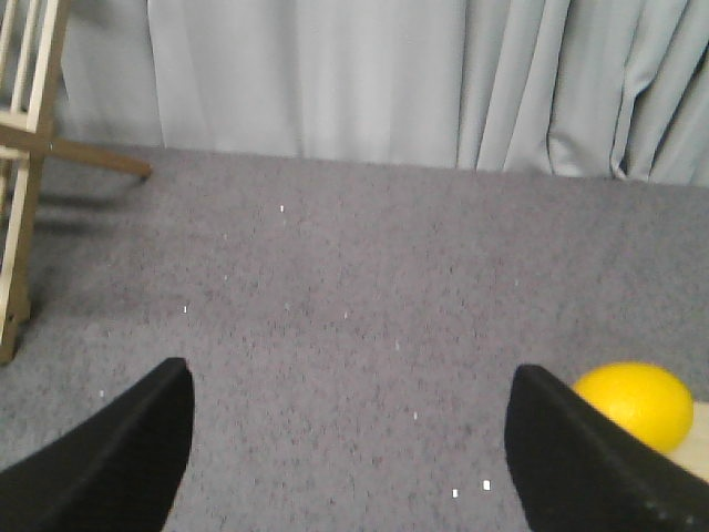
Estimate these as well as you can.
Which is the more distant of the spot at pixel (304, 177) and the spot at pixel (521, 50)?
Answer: the spot at pixel (304, 177)
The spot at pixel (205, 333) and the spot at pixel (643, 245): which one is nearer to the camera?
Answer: the spot at pixel (205, 333)
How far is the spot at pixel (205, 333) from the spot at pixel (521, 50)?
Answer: 42.4 centimeters
